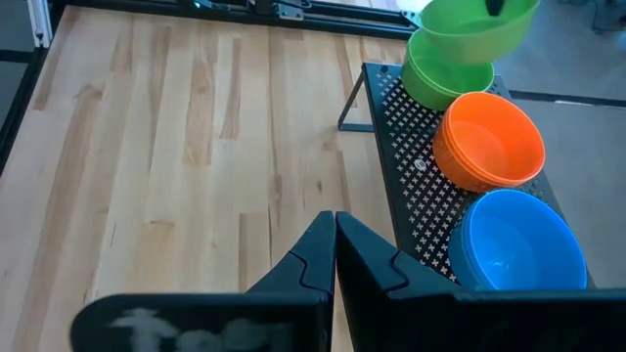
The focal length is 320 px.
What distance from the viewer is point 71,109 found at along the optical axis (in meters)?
0.493

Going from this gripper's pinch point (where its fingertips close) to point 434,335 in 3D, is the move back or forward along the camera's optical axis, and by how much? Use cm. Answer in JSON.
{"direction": "back", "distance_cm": 6.5}

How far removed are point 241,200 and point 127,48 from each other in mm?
357

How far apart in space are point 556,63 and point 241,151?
9.620 ft

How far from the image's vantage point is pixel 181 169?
19.13 inches

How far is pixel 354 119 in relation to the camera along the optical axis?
1.959 ft

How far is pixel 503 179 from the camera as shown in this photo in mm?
338

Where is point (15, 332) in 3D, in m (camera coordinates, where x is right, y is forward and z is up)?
(-0.336, 0.359, -0.179)

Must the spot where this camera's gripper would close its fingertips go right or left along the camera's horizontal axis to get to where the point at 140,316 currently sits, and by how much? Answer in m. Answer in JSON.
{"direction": "left", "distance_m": 0.029}

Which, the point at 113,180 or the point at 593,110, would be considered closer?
the point at 113,180

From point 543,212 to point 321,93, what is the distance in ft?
1.342

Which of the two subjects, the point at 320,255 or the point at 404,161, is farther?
the point at 404,161

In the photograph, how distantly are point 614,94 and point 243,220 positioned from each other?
319.4 cm

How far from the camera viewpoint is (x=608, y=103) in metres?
2.349

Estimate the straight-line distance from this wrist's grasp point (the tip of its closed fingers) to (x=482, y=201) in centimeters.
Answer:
26.5

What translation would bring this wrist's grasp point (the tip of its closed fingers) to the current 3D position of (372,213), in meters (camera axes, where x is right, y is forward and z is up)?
(0.090, 0.409, -0.043)

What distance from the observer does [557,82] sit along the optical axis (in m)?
2.350

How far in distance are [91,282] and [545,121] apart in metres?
2.585

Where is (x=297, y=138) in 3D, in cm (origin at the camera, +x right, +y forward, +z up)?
(-2.2, 55.5, 6.5)

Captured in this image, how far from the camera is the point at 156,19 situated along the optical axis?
2.000 feet

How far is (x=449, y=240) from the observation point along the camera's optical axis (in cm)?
34.1

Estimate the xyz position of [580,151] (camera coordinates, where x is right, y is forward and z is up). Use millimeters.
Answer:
(1771, 2061, 163)

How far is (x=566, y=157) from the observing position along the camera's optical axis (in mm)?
2006

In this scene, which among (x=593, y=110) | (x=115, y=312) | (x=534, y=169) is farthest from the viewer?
(x=593, y=110)

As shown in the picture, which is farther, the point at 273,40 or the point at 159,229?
the point at 273,40

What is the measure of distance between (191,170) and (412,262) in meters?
0.466

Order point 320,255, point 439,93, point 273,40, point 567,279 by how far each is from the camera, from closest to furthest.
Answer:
point 320,255 < point 567,279 < point 439,93 < point 273,40
